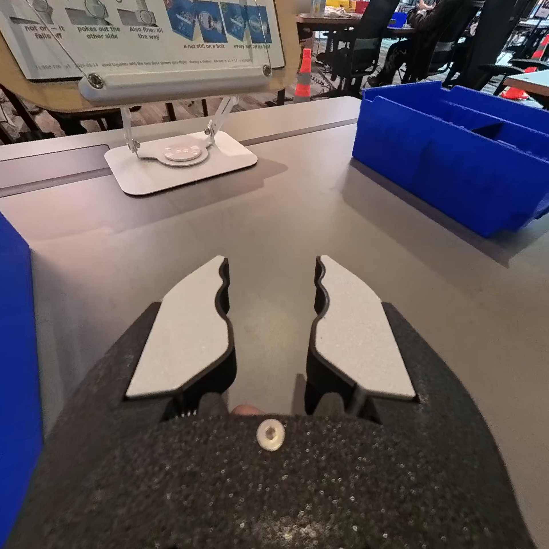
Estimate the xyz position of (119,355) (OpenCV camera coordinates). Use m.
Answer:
(-0.047, 0.025, 0.070)

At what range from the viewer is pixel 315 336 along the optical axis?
0.08m

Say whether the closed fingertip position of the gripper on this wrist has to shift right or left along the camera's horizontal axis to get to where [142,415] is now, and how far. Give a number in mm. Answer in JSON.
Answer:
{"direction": "left", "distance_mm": 31}

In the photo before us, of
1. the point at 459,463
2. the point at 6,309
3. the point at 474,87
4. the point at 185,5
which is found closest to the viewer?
the point at 459,463

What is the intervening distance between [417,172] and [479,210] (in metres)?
0.10

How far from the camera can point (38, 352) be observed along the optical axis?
0.618 feet

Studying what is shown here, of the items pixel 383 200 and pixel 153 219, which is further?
pixel 383 200

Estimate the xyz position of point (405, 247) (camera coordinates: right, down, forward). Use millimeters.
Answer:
(167, -34, 292)

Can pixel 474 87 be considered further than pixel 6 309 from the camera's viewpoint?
Yes

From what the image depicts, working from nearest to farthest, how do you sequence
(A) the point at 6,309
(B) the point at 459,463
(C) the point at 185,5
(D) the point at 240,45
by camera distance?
(B) the point at 459,463 < (A) the point at 6,309 < (C) the point at 185,5 < (D) the point at 240,45

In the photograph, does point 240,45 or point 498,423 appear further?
point 240,45

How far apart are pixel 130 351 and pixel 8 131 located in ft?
9.63

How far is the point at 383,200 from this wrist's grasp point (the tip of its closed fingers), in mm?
292

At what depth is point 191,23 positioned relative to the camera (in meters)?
0.25

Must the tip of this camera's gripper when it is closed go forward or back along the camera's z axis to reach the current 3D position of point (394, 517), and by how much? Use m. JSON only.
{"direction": "back", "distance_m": 0.105}

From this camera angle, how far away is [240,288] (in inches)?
9.44

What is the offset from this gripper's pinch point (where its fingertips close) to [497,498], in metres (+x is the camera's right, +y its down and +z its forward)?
(0.044, 0.052, -0.100)

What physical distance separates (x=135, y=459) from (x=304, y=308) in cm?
19.2

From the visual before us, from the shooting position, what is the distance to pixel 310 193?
359 mm

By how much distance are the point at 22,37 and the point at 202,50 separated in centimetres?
15.8

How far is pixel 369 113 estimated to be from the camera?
37.3 cm

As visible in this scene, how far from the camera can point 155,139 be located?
0.45 metres

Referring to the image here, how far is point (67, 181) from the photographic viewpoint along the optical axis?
342 mm

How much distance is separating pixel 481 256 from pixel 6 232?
0.52 meters

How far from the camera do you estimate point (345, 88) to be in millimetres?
2858

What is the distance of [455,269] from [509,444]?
6.82 inches

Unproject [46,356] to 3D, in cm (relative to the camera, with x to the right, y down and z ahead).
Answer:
(-18.4, 6.7, 18.6)
